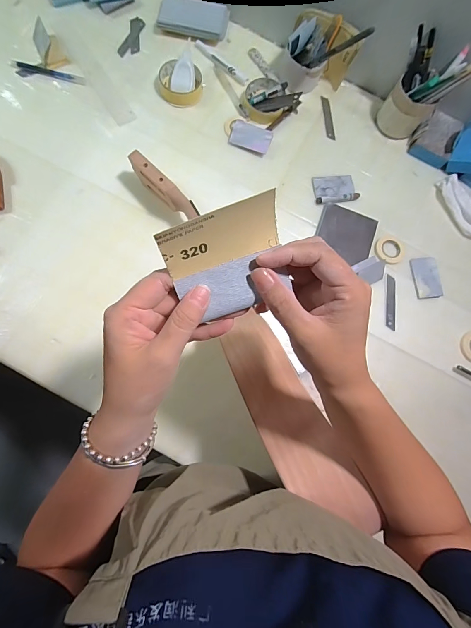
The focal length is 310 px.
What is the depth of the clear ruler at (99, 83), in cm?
58.8
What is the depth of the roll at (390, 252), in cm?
55.6
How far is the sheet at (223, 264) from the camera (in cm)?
21.2
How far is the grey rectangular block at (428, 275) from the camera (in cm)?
54.9
